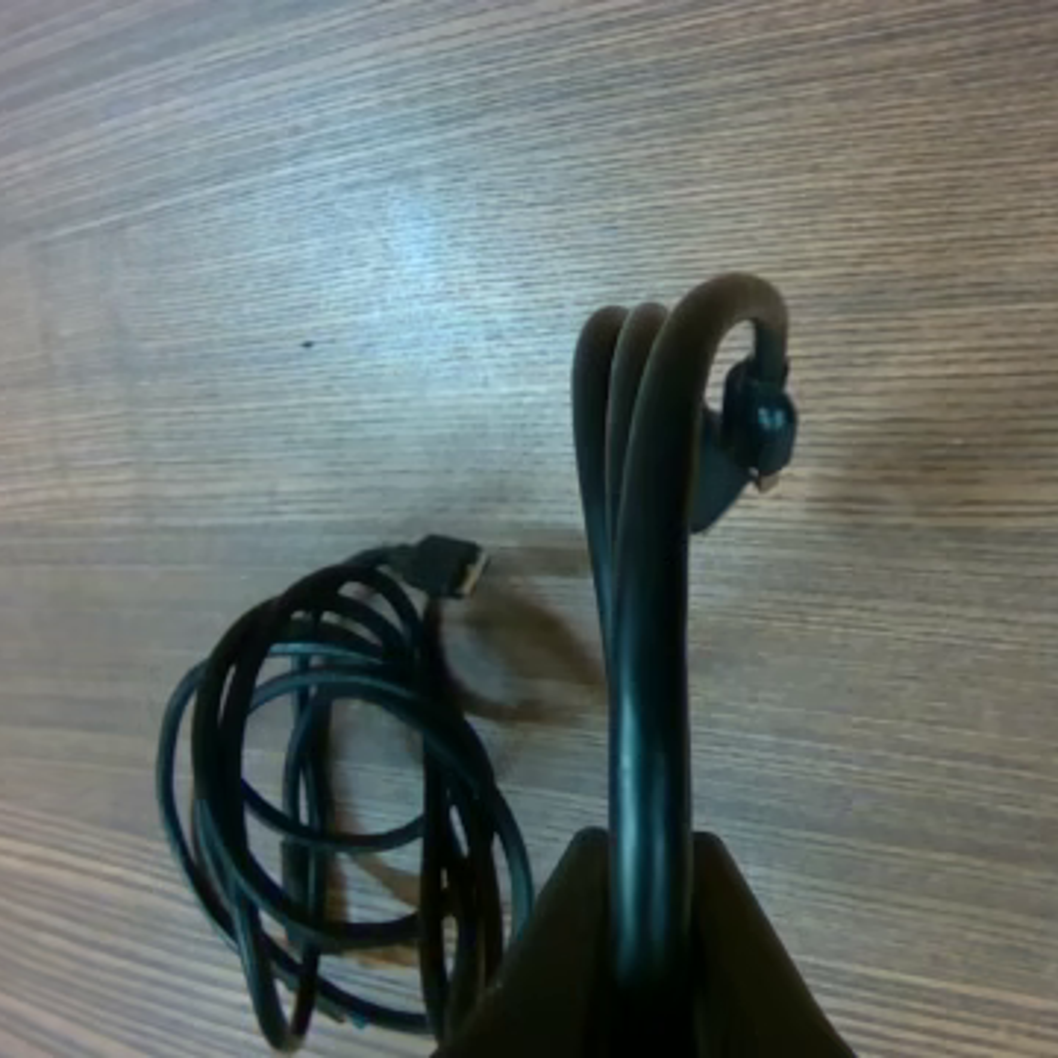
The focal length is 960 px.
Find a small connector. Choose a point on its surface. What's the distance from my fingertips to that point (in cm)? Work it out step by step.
Where the fingertips would meet: pixel (652, 877), depth ≈ 9.5 cm
Small connector: pixel (439, 562), depth ≈ 27.9 cm
Forward = object depth - fingertip depth = 27.9 - 9.5 = 18.4 cm
Right of the fingertips ≈ -6.3 cm
Down from the fingertips ≈ -2.4 cm
Straight-line distance = √(forward² + right² + down²) = √(18.4² + (-6.3)² + (-2.4)²) = 19.6 cm
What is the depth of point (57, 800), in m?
0.38
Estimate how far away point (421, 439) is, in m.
0.29
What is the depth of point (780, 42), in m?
0.23
